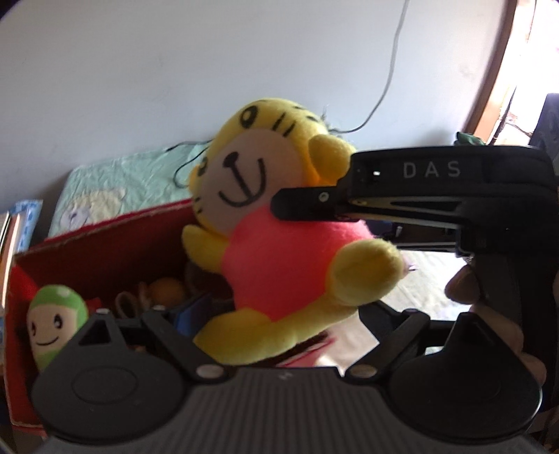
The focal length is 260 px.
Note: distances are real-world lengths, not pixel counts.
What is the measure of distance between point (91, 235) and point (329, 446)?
28.5 cm

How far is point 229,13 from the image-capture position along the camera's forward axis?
417mm

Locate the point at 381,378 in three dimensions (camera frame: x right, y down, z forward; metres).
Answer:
(0.025, 0.039, 0.058)

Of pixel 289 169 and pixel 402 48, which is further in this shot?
pixel 402 48

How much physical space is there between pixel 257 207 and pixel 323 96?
0.666 meters

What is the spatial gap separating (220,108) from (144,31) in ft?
0.939

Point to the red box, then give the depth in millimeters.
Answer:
(105, 251), 237 millimeters

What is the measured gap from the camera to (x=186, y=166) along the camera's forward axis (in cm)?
53.1

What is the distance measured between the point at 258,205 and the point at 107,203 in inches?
16.97

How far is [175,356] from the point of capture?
0.064 meters

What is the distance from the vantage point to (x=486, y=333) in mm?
68

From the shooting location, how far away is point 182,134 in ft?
1.919

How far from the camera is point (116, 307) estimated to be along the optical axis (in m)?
0.244

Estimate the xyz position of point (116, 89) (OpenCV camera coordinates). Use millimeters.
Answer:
(-384, -319, 421)

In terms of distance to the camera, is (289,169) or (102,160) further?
(102,160)

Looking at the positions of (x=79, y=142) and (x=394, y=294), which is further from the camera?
(x=79, y=142)

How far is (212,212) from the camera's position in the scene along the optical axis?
0.551 feet

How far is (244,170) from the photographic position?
0.154 metres
